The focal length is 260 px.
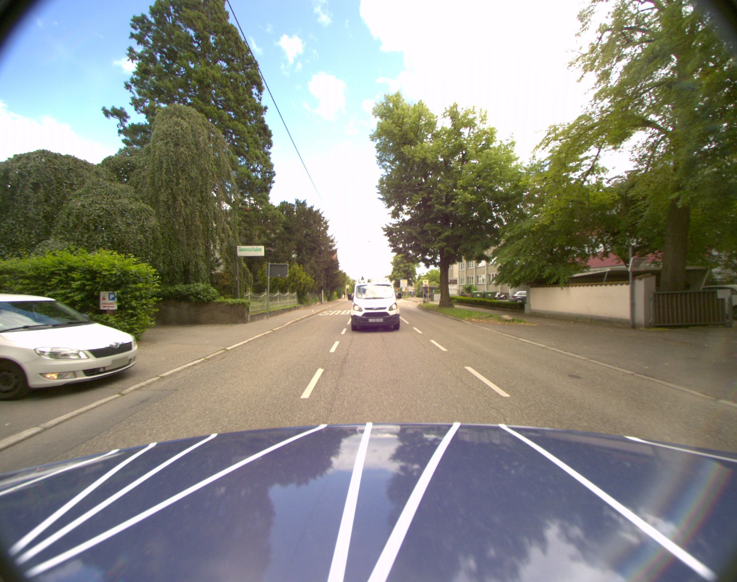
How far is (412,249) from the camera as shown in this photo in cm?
2006

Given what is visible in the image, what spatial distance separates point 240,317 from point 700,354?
15.6 meters

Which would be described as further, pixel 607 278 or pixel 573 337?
pixel 607 278

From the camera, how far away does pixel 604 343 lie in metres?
7.93

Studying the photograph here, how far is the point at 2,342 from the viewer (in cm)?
383

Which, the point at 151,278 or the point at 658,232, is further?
the point at 658,232

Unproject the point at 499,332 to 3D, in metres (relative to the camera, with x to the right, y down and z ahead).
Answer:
(5.24, 1.57, 10.47)

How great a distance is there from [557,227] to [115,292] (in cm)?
1827

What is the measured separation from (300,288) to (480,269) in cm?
3787

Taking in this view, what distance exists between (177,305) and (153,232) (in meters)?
4.11

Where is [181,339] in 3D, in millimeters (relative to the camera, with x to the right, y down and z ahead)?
(-6508, 1575, 8924)

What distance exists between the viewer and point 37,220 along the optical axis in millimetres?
8104

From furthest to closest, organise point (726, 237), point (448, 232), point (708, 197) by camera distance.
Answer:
point (448, 232) > point (726, 237) > point (708, 197)

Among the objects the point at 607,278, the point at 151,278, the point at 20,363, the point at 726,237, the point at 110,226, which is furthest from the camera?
the point at 607,278

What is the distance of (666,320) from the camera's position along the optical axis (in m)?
9.19

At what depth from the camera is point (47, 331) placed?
456 cm

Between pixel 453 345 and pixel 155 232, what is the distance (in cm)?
1078

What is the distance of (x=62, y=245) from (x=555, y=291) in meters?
19.9

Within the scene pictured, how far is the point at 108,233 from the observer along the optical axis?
27.3 ft

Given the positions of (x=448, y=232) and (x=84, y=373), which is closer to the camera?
(x=84, y=373)

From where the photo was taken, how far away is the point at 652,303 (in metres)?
9.21

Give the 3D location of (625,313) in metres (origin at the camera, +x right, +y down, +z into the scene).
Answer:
(9.88, 0.74, 10.02)

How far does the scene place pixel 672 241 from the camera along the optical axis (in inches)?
373
